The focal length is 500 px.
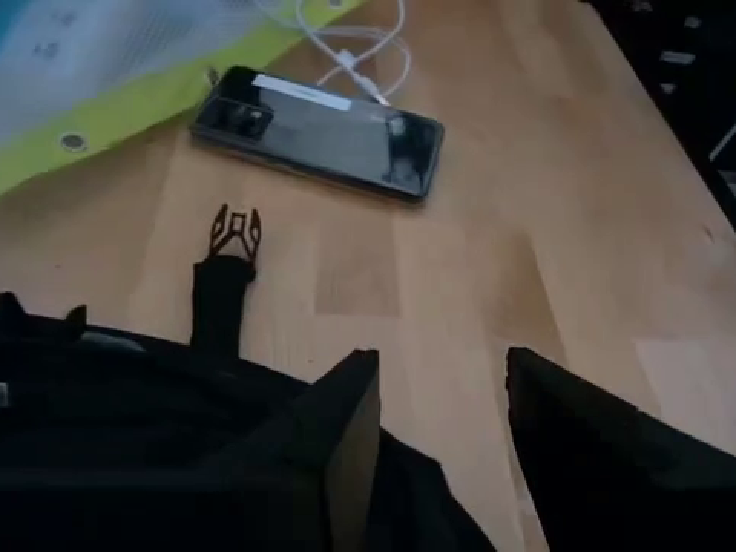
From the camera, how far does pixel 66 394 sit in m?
0.193

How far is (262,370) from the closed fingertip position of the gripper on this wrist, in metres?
0.122

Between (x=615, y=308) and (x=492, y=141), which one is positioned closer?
(x=615, y=308)

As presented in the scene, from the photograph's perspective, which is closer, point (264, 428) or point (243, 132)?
point (264, 428)

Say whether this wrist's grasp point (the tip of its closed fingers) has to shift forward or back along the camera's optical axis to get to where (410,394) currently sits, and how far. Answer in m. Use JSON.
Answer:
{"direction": "forward", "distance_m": 0.123}

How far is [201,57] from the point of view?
1.124 feet

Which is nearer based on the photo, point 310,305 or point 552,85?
point 310,305

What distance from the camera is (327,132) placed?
0.323 metres

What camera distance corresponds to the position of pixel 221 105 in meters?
0.321

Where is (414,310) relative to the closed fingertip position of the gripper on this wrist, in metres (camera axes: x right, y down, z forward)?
(0.009, -0.002, 0.152)

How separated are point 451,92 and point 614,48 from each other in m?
0.215

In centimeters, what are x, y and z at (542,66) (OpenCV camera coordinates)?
(15.6, -18.8, 43.7)

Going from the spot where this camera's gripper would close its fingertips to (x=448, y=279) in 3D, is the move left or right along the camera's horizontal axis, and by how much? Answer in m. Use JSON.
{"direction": "right", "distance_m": 0.029}

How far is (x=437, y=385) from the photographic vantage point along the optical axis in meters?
0.236

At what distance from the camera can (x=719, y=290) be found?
0.982ft

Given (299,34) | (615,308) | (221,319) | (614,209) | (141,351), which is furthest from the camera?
(299,34)

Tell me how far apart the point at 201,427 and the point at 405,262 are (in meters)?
0.137

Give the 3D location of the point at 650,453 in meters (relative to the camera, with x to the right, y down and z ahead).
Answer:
(0.035, 0.022, 0.059)

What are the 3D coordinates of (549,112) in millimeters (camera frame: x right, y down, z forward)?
(147, -132, 394)

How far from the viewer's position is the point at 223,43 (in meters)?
0.357

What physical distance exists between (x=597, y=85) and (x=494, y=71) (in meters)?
0.096

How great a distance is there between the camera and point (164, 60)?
0.327 m

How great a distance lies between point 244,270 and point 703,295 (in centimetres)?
27.4

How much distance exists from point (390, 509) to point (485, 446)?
0.180 feet

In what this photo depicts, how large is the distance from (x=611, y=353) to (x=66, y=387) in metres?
0.255

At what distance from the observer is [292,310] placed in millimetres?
251

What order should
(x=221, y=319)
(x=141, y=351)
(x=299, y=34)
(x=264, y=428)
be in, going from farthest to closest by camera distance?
(x=299, y=34) > (x=221, y=319) > (x=141, y=351) > (x=264, y=428)
